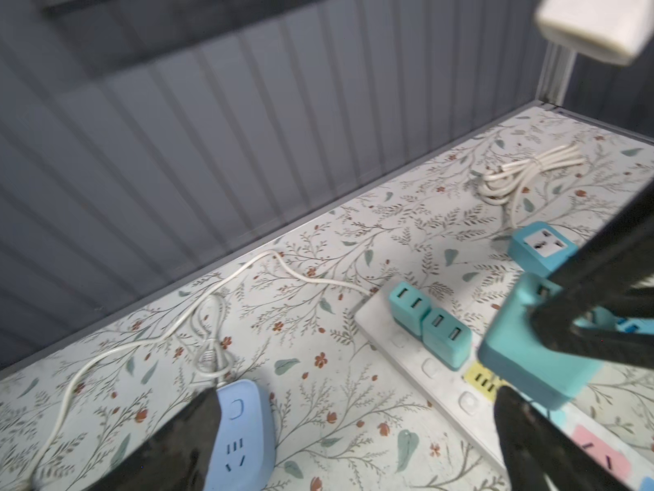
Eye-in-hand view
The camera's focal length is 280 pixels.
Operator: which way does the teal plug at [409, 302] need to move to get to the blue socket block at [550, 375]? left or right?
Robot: Right
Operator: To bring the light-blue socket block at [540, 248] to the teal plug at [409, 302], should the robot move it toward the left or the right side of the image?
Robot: Left
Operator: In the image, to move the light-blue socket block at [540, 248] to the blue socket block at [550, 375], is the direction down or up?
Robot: Down
